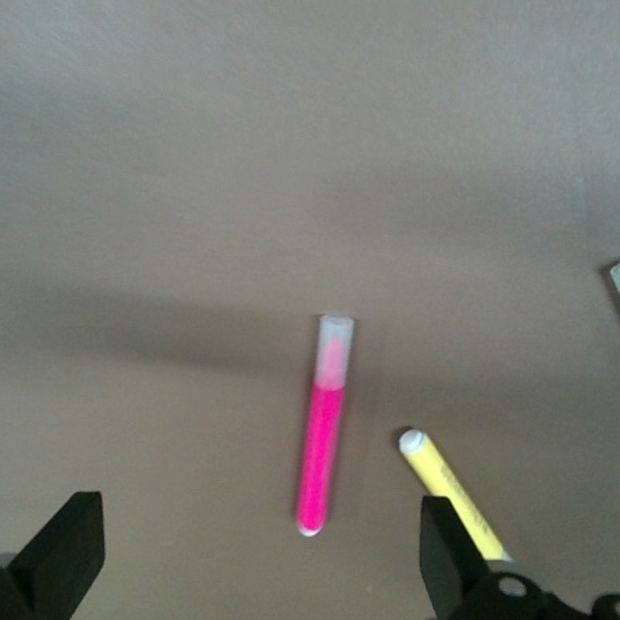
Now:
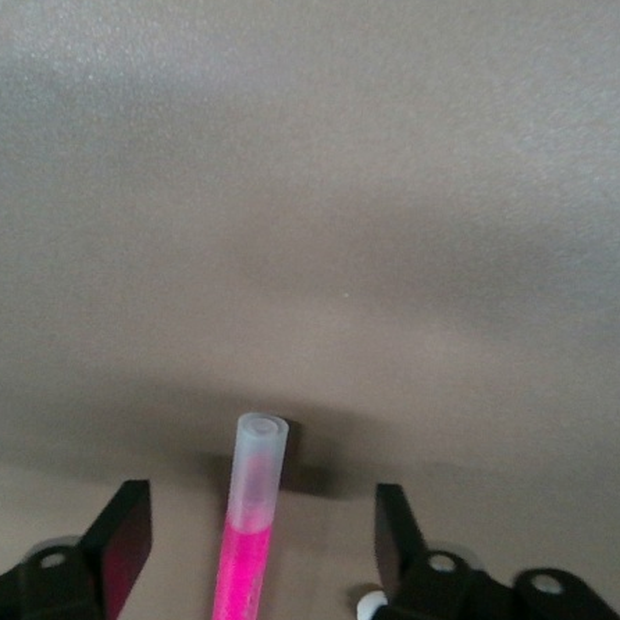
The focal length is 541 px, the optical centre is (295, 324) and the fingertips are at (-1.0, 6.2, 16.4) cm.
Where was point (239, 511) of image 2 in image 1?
[323, 376]
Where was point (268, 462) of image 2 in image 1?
[341, 343]
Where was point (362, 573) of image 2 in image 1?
[403, 419]
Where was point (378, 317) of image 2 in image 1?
[406, 248]
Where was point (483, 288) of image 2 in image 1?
[469, 226]
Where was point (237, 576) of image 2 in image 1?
[322, 420]
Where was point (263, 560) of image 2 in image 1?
[339, 409]
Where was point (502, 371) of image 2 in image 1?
[484, 278]
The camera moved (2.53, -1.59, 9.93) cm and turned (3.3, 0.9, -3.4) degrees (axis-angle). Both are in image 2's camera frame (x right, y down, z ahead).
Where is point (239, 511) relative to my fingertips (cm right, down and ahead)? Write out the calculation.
Same point in image 1: (323, 376)
Lens distortion: small
Corrected for the turn = (323, 376) rotated by (-3.3, -0.9, 3.4) degrees = (311, 409)
Disparity in y = 409 - 511 = -102 px
Pixels from centre = 409 - 324 = 85 px
Depth = (focal length × move down - pixels from centre × move ahead) / disparity = (541 × (-1.59) - 85 × 9.93) / (-102) = (-860.19 - 844.05) / (-102) = -1704.24 / (-102) = 16.7 cm
Right of the camera = (x - centre x) × depth / focal length = (239 - 295) × 16.7 / 541 = -1.7 cm
Down from the camera = (y - centre y) × depth / focal length = (511 - 324) × 16.7 / 541 = 5.8 cm
From the fingertips = (right, down, depth) - fingertips = (-1.7, 5.8, 16.7) - (-1.0, 6.2, 16.4) = (-0.7, -0.4, 0.3) cm
Between the fingers? yes
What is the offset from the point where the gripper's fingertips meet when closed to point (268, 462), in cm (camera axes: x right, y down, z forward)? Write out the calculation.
Same point in image 1: (341, 343)
Lens distortion: small
Corrected for the turn = (341, 343) rotated by (-3.3, -0.9, 3.4) degrees = (330, 377)
Disparity in y = 377 - 462 = -85 px
Pixels from centre = 377 - 324 = 53 px
Depth = (focal length × move down - pixels from centre × move ahead) / disparity = (541 × (-1.59) - 53 × 9.93) / (-85) = (-860.19 - 526.29) / (-85) = -1386.48 / (-85) = 16.3 cm
Right of the camera = (x - centre x) × depth / focal length = (268 - 295) × 16.3 / 541 = -0.8 cm
Down from the camera = (y - centre y) × depth / focal length = (462 - 324) × 16.3 / 541 = 4.2 cm
From the fingertips = (right, down, depth) - fingertips = (-0.8, 4.2, 16.3) - (-1.0, 6.2, 16.4) = (0.2, -2.0, -0.1) cm
Between the fingers? no
